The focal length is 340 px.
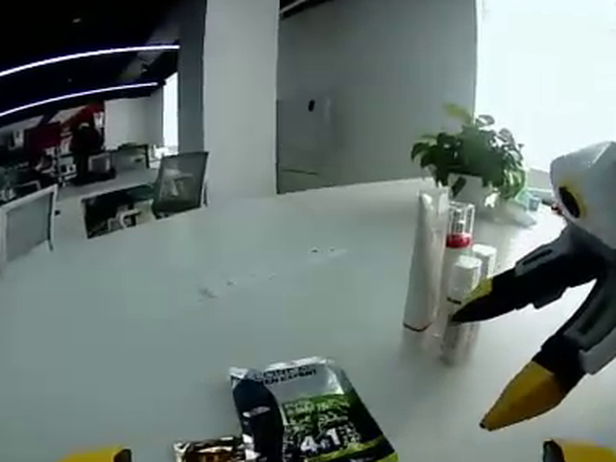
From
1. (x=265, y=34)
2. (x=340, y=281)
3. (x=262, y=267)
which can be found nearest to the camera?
(x=340, y=281)

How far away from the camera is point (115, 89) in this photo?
4.765m

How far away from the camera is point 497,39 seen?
205.2 centimetres

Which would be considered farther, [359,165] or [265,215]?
[359,165]

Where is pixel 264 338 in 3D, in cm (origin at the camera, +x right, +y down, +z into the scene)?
(-5.4, 12.8, 39.7)

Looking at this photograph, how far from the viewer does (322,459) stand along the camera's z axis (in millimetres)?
226

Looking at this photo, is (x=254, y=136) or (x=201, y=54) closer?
(x=201, y=54)

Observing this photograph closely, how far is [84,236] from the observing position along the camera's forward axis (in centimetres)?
193.6

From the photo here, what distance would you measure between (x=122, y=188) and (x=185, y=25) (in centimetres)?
179.6

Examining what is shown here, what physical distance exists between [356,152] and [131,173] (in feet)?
6.909

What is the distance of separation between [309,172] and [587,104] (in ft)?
9.130

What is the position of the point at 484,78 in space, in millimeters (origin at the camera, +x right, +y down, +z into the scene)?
(1306, -1253, 2218)

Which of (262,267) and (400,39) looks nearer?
(262,267)

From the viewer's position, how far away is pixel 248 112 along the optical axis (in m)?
2.875

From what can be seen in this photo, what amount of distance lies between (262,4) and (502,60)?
6.838 feet

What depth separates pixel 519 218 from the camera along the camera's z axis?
949 millimetres

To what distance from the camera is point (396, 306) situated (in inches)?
18.28

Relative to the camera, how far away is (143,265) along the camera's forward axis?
64.0 cm

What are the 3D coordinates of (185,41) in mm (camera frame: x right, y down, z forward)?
(-1180, -1849, 2749)

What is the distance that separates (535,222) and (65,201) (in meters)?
2.464

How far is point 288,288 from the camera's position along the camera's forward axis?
0.525 m

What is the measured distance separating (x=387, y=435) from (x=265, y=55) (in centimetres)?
317.5

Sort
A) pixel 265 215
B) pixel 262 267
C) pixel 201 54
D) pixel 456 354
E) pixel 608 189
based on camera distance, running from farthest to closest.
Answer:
pixel 201 54 → pixel 265 215 → pixel 262 267 → pixel 456 354 → pixel 608 189
